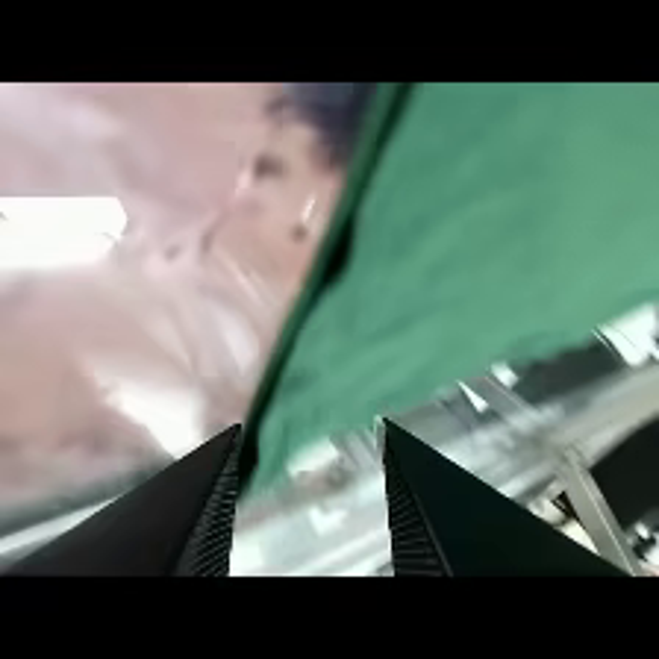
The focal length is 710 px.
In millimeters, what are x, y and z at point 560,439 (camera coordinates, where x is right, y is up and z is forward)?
(196, -77, 546)

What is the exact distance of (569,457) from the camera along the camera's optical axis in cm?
54.9

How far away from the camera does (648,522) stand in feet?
2.141

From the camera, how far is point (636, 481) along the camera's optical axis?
654 mm

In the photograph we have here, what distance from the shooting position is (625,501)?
663mm

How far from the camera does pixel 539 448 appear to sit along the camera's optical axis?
0.529 metres

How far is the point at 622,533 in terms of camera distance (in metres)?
0.531

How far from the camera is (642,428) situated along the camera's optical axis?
2.154 feet

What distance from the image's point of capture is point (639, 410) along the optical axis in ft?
2.108

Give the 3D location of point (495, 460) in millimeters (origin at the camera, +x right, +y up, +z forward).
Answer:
(135, -86, 505)

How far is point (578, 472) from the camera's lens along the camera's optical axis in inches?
21.30

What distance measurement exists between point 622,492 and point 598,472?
0.090ft

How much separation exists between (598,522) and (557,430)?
0.233ft

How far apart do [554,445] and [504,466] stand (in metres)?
0.057

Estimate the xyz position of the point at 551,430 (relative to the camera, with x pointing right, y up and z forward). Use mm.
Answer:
(183, -68, 530)
